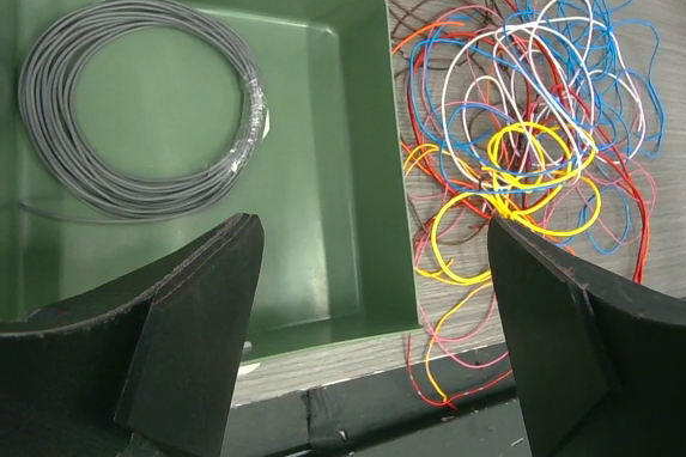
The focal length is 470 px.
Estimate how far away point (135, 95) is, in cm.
24.8
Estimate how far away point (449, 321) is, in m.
0.333
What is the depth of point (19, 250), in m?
0.213
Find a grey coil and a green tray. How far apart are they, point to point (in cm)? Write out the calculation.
Grey coil: at (60, 55), depth ≈ 22.5 cm
Green tray: at (158, 95), depth ≈ 25.4 cm
Difference across the image ≈ 3.7 cm
Depth difference = 25.4 - 22.5 = 2.9 cm
Straight-line distance = √(difference across the image² + depth difference²) = √(3.7² + 2.9²) = 4.7 cm
